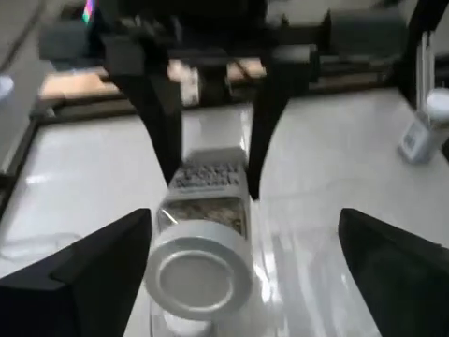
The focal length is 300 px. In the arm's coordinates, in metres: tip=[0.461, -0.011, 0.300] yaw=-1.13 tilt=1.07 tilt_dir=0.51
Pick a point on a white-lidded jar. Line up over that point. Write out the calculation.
White-lidded jar: at (431, 126)
Going straight down, the gripper lands at: (250, 242)
Error right in the image ≈ 0.259 m
Error up in the image ≈ 0.266 m
Image right, in the arm's axes = (cos(yaw), sin(yaw)) = (cos(-1.13), sin(-1.13)) = (0.427, -0.904)
Image up, in the arm's axes = (-sin(yaw), cos(yaw)) = (0.904, 0.427)
Move = error right × image right + error up × image up = 0.259 × (0.427, -0.904) + 0.266 × (0.904, 0.427) = (0.351, -0.121) m
Target = tip + move = (0.461, -0.011) + (0.351, -0.121) = (0.812, -0.132) m
Distance to move = √(0.351² + (-0.121)²) = 0.371 m
Already lined up (within 0.02 m)? 0.371 ≥ 0.02, so no
